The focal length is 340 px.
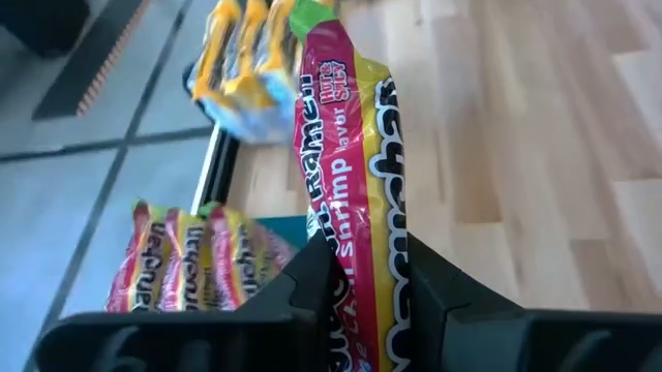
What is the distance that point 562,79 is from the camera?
1.104 ft

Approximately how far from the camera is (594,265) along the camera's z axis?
9.84 inches

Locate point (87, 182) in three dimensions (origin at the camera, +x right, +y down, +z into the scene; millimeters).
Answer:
(-1374, -37, 1853)

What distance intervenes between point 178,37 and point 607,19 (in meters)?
2.65

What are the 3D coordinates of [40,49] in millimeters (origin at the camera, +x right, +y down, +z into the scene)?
(-2361, -1130, 2678)

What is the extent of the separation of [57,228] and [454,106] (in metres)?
2.11

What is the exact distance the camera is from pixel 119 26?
8.875 ft

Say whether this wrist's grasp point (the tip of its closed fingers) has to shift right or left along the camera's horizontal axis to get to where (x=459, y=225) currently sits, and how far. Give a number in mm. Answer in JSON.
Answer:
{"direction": "right", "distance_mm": 100}

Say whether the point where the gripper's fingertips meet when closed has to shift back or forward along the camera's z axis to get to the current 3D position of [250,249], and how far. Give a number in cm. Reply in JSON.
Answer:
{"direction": "forward", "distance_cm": 10.9}

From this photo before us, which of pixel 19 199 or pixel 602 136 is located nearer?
pixel 602 136

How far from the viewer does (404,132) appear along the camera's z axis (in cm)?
35.5

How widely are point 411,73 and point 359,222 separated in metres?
0.35

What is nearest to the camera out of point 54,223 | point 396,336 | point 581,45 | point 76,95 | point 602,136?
point 396,336

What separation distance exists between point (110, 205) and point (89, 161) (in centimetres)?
42.9

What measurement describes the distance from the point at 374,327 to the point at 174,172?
1829 mm

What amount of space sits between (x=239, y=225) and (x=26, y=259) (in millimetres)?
2111

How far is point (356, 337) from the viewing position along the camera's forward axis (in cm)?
8.1

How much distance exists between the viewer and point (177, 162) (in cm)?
173.5

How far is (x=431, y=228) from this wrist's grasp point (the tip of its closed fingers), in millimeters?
203

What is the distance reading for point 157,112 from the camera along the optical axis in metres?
2.01

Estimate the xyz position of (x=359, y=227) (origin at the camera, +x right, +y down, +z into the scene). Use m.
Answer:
(0.007, 0.010, 0.084)

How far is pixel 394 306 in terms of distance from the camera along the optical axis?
3.13 inches

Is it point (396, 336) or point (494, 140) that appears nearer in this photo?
point (396, 336)

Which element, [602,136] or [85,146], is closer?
[602,136]

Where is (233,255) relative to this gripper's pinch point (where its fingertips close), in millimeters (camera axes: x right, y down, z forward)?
(-73, 23, 99)

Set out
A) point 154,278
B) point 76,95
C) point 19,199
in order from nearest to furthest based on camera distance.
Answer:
point 154,278 → point 19,199 → point 76,95

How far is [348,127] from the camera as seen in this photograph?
0.09 m
